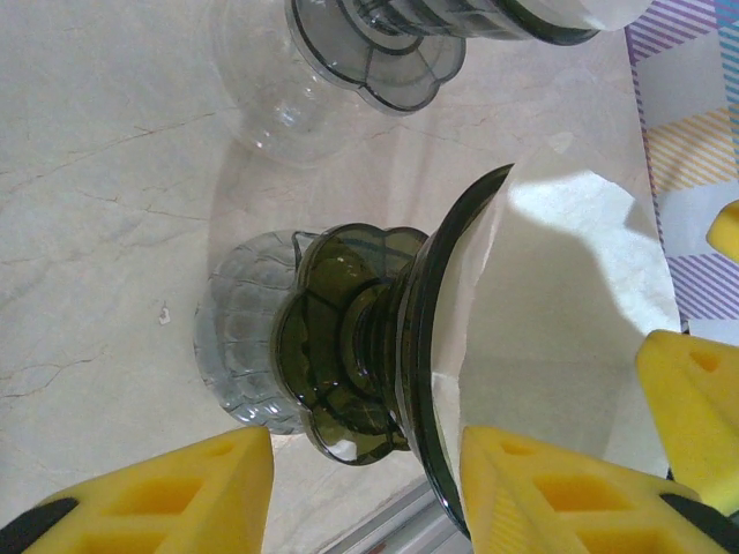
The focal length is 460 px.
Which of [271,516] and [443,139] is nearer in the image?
[271,516]

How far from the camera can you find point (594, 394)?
4.70 inches

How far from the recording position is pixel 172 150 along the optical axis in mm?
233

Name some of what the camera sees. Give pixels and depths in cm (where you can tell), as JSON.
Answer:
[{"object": "ribbed glass server", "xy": [237, 346]}, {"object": "dark green dripper", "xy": [358, 335], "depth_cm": 16.8}]

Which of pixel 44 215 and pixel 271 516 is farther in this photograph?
pixel 271 516

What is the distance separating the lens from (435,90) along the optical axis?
0.669ft

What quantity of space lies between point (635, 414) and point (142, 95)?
0.248m

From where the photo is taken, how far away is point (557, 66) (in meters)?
0.452

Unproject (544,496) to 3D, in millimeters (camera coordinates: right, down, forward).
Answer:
(26, 31, 64)

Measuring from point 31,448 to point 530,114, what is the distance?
0.438m

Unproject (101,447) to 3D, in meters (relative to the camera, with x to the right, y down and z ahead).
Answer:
(-0.121, 0.078, 0.208)

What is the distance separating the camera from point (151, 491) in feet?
0.228

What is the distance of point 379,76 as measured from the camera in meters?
0.185

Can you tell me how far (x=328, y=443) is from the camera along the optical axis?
0.165m

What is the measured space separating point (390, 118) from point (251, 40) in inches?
4.17

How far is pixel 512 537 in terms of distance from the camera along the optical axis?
6.4cm

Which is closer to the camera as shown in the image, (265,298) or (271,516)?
(265,298)

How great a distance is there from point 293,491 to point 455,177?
0.823 ft
